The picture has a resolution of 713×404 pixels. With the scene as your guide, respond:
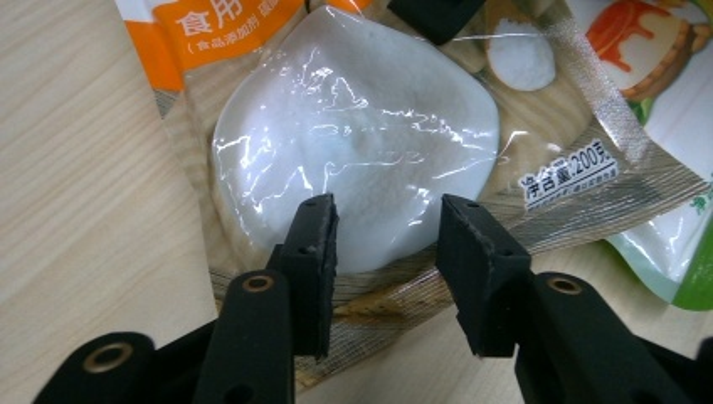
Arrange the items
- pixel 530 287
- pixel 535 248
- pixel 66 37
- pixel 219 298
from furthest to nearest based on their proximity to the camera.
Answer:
pixel 66 37 > pixel 219 298 > pixel 535 248 > pixel 530 287

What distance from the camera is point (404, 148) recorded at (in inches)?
3.97

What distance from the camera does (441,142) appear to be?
0.333ft

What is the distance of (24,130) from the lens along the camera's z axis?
16.0 cm

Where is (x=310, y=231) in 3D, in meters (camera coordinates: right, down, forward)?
(-0.010, 0.006, 0.079)

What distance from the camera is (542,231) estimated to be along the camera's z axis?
100 mm

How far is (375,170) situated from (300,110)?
3.1cm

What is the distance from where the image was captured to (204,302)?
126 mm

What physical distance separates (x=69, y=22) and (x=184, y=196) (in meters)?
0.128

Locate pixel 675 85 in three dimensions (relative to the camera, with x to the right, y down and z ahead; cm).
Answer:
(10.7, -3.9, 12.2)

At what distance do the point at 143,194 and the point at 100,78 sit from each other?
70mm

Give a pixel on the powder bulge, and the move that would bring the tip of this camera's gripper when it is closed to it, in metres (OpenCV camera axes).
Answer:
(352, 127), offset (-0.011, -0.029, -0.010)

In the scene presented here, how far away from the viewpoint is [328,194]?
97mm

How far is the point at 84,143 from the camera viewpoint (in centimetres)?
15.5

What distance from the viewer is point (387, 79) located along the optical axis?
0.357 feet

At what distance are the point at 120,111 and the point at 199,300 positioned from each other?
3.80 inches

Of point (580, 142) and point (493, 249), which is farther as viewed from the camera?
point (580, 142)

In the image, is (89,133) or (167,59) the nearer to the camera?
(167,59)
